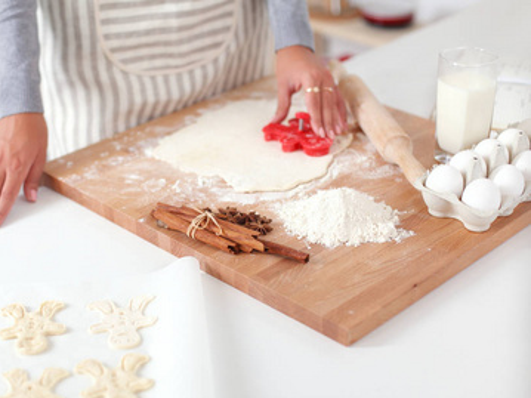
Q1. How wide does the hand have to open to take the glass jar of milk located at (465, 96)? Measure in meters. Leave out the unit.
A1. 0.067

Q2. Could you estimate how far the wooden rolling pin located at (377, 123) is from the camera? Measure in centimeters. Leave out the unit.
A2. 134.3

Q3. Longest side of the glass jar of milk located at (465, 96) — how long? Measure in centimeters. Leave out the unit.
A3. 12.6

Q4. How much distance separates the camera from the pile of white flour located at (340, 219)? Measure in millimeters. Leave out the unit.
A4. 1171

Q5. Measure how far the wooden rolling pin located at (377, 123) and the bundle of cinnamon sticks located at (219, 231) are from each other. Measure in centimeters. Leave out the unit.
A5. 29.3

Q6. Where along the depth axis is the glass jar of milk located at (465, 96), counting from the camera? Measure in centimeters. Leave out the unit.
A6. 124.4

